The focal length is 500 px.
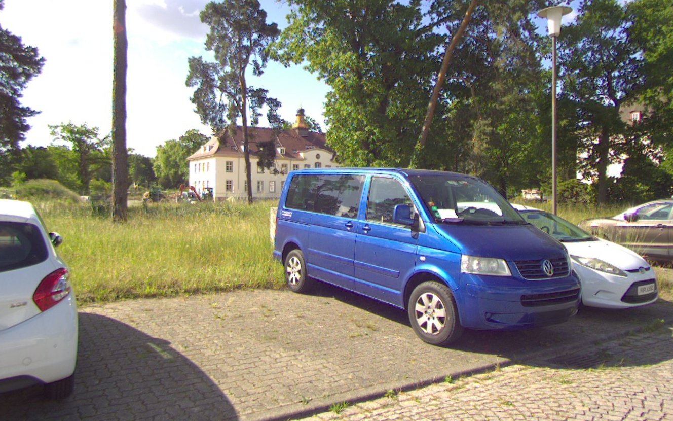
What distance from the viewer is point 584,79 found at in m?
47.7

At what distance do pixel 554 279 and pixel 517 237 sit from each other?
0.56 m

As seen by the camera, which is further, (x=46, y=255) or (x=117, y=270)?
(x=117, y=270)

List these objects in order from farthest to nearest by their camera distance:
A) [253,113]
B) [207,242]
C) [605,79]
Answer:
[253,113], [605,79], [207,242]

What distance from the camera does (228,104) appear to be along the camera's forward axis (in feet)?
169

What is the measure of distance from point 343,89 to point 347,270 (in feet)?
106

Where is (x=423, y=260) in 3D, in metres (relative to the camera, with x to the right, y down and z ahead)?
(0.96, 0.53, 5.66)

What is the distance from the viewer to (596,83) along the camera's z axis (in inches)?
1646

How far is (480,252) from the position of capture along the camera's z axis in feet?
17.3

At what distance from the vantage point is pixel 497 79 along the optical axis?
33567 mm

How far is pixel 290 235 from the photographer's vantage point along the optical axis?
7.88 meters

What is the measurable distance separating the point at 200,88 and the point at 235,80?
3673 mm

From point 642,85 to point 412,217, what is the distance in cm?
4825

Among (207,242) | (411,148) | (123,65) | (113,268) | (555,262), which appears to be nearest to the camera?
(555,262)

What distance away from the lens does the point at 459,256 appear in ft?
16.9

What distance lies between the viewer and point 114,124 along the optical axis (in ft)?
50.4

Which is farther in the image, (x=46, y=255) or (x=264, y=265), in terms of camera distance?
(x=264, y=265)

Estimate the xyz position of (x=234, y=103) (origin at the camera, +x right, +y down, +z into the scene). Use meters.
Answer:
(-10.81, -10.91, 51.85)

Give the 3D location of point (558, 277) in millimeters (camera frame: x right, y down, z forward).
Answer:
(2400, 690, 5649)

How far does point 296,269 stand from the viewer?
26.0ft

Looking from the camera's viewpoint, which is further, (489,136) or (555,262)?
(489,136)

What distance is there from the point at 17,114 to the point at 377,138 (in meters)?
30.4

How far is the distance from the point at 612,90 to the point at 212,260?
145 feet
